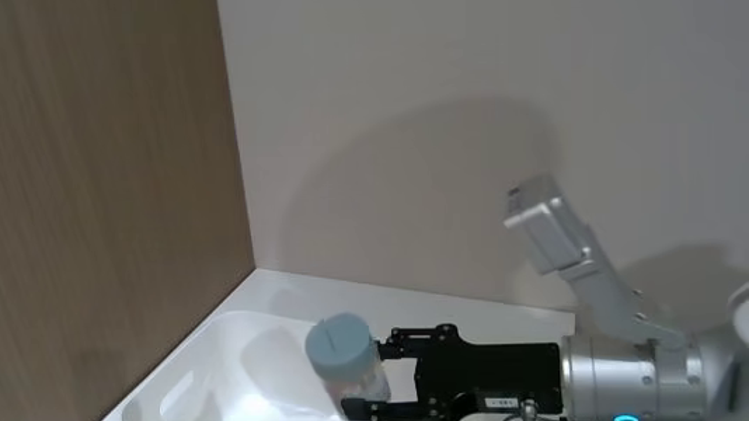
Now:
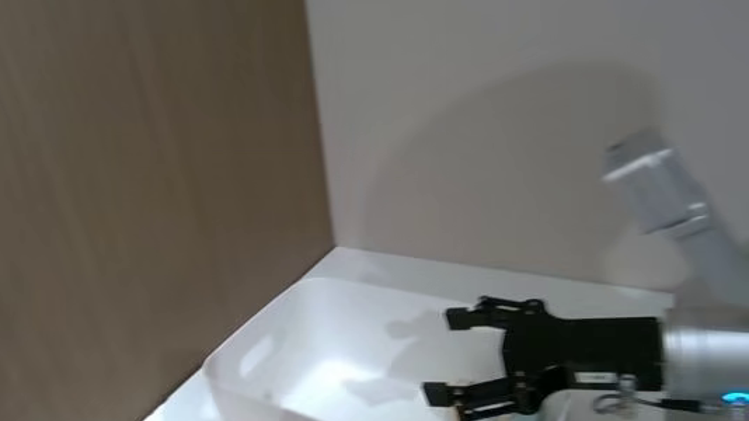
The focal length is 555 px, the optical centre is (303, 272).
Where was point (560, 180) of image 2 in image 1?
[469, 207]
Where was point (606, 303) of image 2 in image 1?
[513, 324]
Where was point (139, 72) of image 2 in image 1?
[43, 102]
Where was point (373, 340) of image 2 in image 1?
[295, 372]
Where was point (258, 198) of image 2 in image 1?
[175, 226]
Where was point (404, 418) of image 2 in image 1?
out of view
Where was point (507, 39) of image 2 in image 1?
[418, 73]
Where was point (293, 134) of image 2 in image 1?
[210, 158]
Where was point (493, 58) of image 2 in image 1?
[405, 90]
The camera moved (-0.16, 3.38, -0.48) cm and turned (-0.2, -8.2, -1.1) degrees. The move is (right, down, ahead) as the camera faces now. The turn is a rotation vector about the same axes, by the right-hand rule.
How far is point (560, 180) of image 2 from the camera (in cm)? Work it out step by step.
Match in image 1: (469, 207)
Lens distortion: small
Corrected for the turn = (469, 207) rotated by (0.2, 8.2, 1.1) degrees = (561, 206)
Shift in y = 206 − 180 = 26 px
Pixels from centre = 206 − 272 = -66 px
Depth = (focal length × move down − pixels from centre × move ahead) ÷ shift = (555 × 3.38 − (-66) × (-0.48)) ÷ 26 = (1875.9 − 31.68) ÷ 26 = 1844.22 ÷ 26 = 70.9 cm
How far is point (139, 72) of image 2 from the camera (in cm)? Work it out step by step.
Match in image 1: (43, 102)
Lens distortion: small
Corrected for the turn = (43, 102) rotated by (0.2, 8.2, 1.1) degrees = (137, 105)
Shift in y = 105 − 72 = 33 px
Pixels from centre = 105 − 272 = -167 px
Depth = (focal length × move down − pixels from centre × move ahead) ÷ shift = (555 × 3.38 − (-167) × (-0.48)) ÷ 33 = (1875.9 − 80.16) ÷ 33 = 1795.74 ÷ 33 = 54.4 cm
